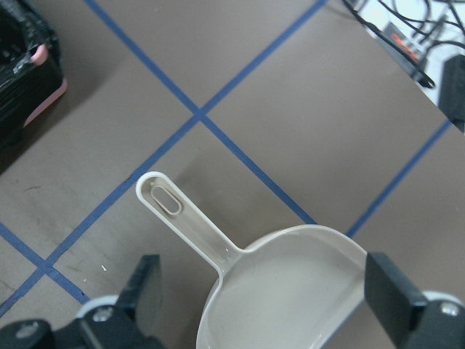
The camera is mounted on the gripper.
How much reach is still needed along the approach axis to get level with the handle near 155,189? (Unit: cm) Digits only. 22.9
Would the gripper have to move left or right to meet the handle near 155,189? left
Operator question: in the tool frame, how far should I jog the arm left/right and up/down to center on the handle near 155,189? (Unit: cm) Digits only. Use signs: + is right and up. (-11.1, -2.8)
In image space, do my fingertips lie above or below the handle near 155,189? below
